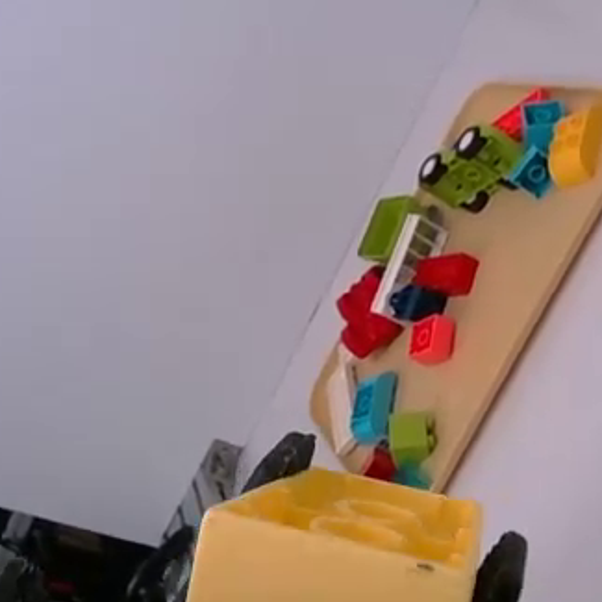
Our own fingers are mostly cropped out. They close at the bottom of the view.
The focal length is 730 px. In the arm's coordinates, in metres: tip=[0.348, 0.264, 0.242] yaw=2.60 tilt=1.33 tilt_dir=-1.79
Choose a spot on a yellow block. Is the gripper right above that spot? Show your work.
Yellow block: pixel (332, 582)
Where the gripper would land: (394, 597)
Offset right in the picture ≈ 0.010 m (measured in the arm's xy plane; from this camera angle, the point appears left of the landing spot)
Offset up in the picture ≈ -0.005 m (measured in the arm's xy plane; from this camera angle, the point appears above the landing spot)
Picture right, in the arm's axes = (cos(yaw), sin(yaw)) = (cos(2.60), sin(2.60)) = (-0.857, 0.516)
Picture up, in the arm's axes = (-sin(yaw), cos(yaw)) = (-0.516, -0.857)
Move = offset right × picture right + offset up × picture up = 0.010 × (-0.857, 0.516) + (-0.005) × (-0.516, -0.857) = (-0.006, 0.009) m
Goal = tip + move = (0.348, 0.264) + (-0.006, 0.009) = (0.342, 0.273) m
Length of the move = √((-0.006)² + 0.009²) = 0.011 m
Lined up (within 0.02 m)? 0.011 < 0.02, so yes
